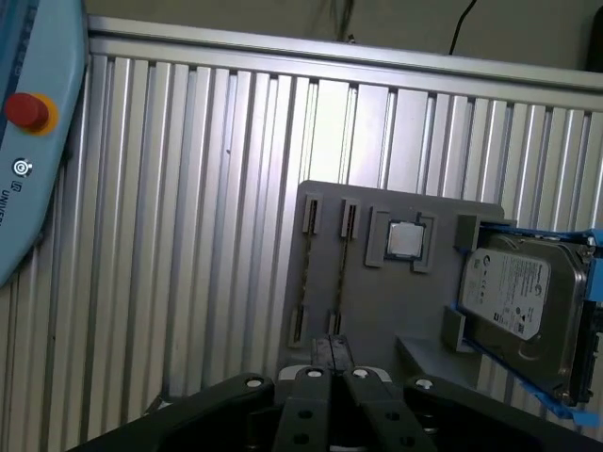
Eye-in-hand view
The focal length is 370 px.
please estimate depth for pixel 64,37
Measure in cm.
32.7 cm
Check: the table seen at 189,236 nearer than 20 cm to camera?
no
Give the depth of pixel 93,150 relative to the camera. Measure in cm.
36.3 cm
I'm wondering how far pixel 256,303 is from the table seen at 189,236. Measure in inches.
3.7 in
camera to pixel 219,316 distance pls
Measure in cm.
37.5 cm
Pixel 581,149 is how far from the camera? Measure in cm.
37.3 cm
